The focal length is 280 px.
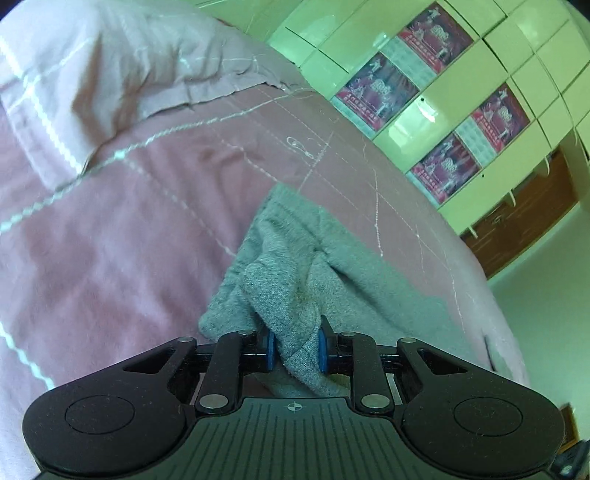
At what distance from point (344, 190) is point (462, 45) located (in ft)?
5.94

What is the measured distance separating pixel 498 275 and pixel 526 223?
0.71 m

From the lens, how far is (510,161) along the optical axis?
154.6 cm

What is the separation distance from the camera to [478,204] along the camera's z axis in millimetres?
1808

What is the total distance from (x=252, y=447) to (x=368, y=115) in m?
1.91

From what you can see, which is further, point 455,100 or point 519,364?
point 455,100

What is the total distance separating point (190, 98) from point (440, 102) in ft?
5.97

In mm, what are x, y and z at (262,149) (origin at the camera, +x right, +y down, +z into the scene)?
(-39, -127, 316)

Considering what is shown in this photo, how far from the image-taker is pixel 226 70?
1.339 feet

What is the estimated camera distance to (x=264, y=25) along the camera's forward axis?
3.650 ft

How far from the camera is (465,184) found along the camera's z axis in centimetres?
174.9

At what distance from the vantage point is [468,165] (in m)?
1.67

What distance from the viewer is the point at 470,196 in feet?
5.88

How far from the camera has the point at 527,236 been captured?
7.270 ft

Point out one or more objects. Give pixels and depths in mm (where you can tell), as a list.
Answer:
- brown wooden door (527,222): 2123 mm
- pink pillow (122,63): 160 mm
- pink bedspread (122,236)

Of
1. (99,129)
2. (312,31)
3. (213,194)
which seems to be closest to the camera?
(99,129)

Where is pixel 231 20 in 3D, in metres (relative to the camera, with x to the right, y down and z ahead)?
(-0.260, -0.962, 0.814)

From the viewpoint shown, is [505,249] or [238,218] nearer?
[238,218]
